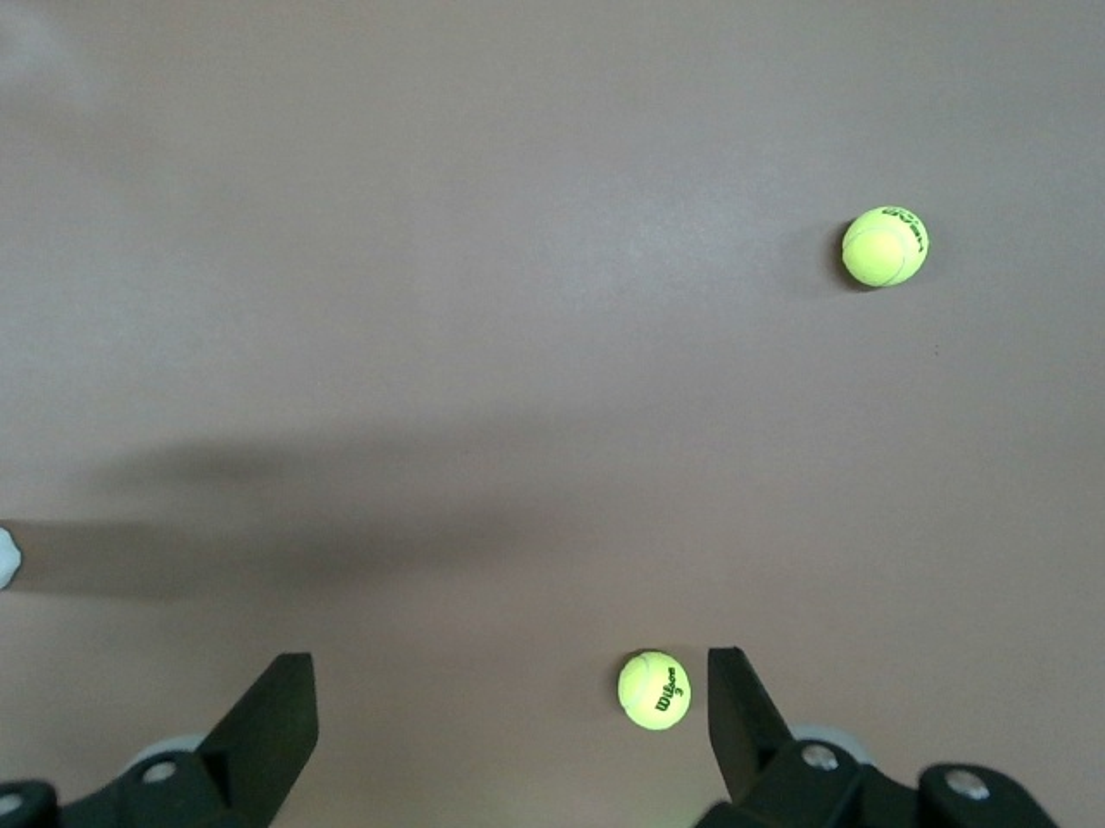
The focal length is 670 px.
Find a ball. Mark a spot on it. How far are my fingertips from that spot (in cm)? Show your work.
Where the fingertips would meet: at (512, 659), depth: about 16.4 cm
Ball: at (888, 237), depth: about 54.1 cm
Forward = object depth - fingertip depth = 54.1 - 16.4 = 37.7 cm
Right of the fingertips: about 28.1 cm
Down from the fingertips: about -20.6 cm
Total distance = sqrt(forward^2 + right^2 + down^2) = sqrt(37.7^2 + 28.1^2 + (-20.6)^2) = 51.3 cm
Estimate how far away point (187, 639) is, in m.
0.677
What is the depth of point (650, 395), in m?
0.626
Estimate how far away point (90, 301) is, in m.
0.626
